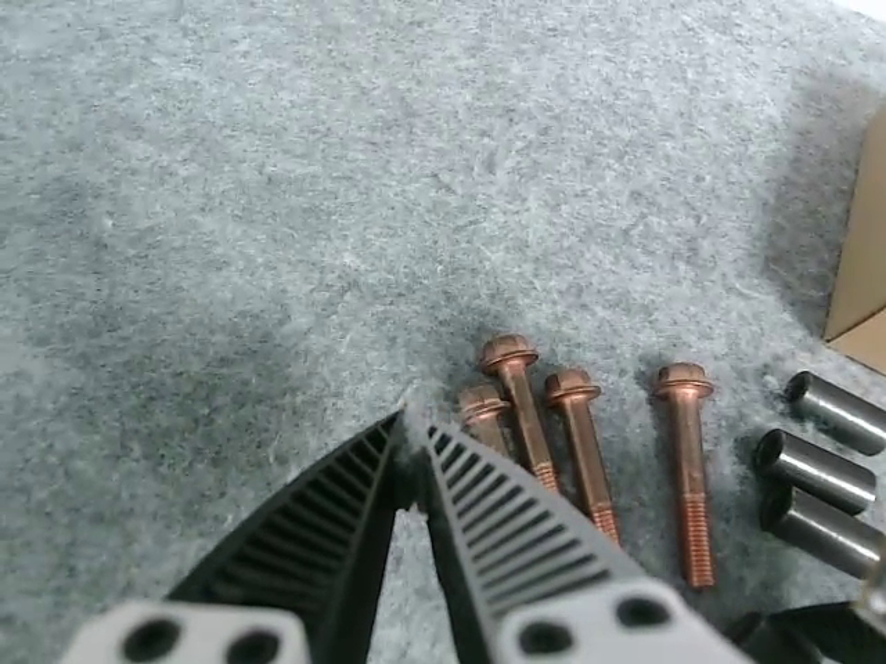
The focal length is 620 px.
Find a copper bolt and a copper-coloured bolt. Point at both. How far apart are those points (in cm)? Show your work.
Copper bolt: pixel (684, 383), depth: about 22.3 cm
Copper-coloured bolt: pixel (571, 390), depth: about 21.2 cm
Gap in the image plane: about 4.3 cm
Depth gap = 22.3 - 21.2 = 1.1 cm
Total distance = sqrt(gap in the image plane^2 + depth gap^2) = sqrt(4.3^2 + 1.1^2) = 4.4 cm
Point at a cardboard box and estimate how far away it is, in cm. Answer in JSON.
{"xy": [856, 318], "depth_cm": 23.7}
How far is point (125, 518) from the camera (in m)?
0.186
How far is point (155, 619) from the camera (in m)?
0.072
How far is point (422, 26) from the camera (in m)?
0.307
